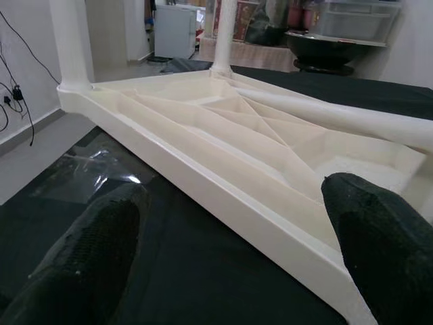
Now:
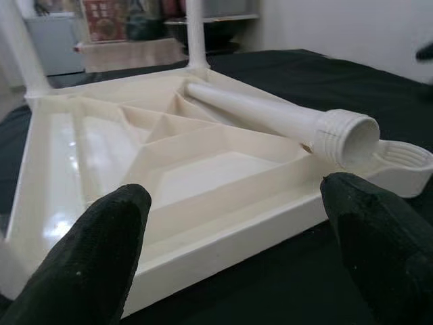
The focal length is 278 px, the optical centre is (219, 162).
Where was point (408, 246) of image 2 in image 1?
on the gripper
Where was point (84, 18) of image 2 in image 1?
[213, 14]
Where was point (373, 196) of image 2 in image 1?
on the gripper
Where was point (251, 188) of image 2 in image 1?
hidden
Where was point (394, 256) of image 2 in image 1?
on the gripper
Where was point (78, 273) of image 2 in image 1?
on the gripper
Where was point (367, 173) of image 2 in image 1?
out of view
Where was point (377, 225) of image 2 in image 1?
on the gripper
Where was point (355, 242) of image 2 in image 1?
on the gripper
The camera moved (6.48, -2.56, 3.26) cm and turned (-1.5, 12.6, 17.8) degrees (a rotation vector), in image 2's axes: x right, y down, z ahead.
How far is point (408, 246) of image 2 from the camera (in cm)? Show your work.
Same point in image 1: it moves with the camera, so can't triangulate
Depth ≈ 6.1 cm
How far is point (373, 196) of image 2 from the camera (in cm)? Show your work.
Same point in image 1: it moves with the camera, so can't triangulate
Depth ≈ 7.4 cm
